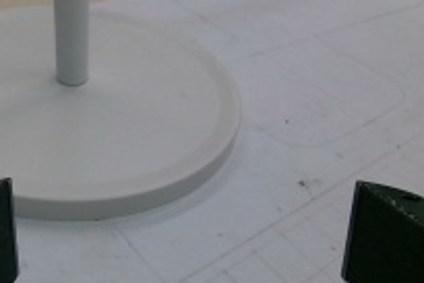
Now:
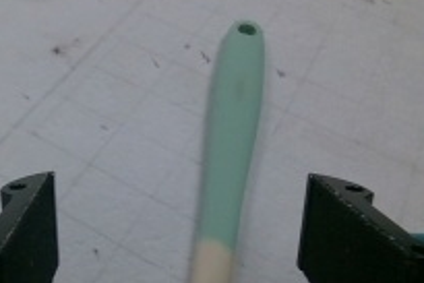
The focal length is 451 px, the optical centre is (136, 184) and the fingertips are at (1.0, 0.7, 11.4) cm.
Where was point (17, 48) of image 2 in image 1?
[274, 173]
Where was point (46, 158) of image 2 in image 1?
[290, 255]
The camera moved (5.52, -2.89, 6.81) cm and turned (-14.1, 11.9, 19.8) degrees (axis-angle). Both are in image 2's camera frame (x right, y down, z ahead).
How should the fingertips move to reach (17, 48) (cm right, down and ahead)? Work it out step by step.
Same point in image 1: (274, 173)
Lens distortion: small
With the camera's turn undone = (274, 173) rotated by (14.1, -11.9, -19.8) degrees = (151, 32)
Shift in x = 151 - 17 = 134 px
Pixels from centre = 151 - 136 = 15 px
Depth = (focal length · move right - pixels from centre · move ahead) / shift = (451 · 5.52 - 15 · 6.81) / 134 = (2489.52 - 102.15) / 134 = 2387.37 / 134 = 17.8 cm
Right of the camera = (x - centre x) · depth / focal length = (17 - 136) · 17.8 / 451 = -4.7 cm
Down from the camera = (y - centre y) · depth / focal length = (48 - 184) · 17.8 / 451 = -5.4 cm
Offset = (right, down, depth) - fingertips = (-4.7, -5.4, 17.8) - (1.0, 0.7, 11.4) = (-5.7, -6.1, 6.4) cm
Would the fingertips close on that exact spot? no
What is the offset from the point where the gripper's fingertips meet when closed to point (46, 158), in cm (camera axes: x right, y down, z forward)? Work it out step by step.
Same point in image 1: (290, 255)
Lens distortion: small
With the camera's turn undone = (290, 255) rotated by (14.1, -11.9, -19.8) degrees = (188, 106)
Shift in x = 188 - 46 = 142 px
Pixels from centre = 188 - 136 = 52 px
Depth = (focal length · move right - pixels from centre · move ahead) / shift = (451 · 5.52 - 52 · 6.81) / 142 = (2489.52 - 354.12) / 142 = 2135.4 / 142 = 15.0 cm
Right of the camera = (x - centre x) · depth / focal length = (46 - 136) · 15.0 / 451 = -3.0 cm
Down from the camera = (y - centre y) · depth / focal length = (158 - 184) · 15.0 / 451 = -0.9 cm
Offset = (right, down, depth) - fingertips = (-3.0, -0.9, 15.0) - (1.0, 0.7, 11.4) = (-4.0, -1.6, 3.6) cm
Would the fingertips close on that exact spot? no
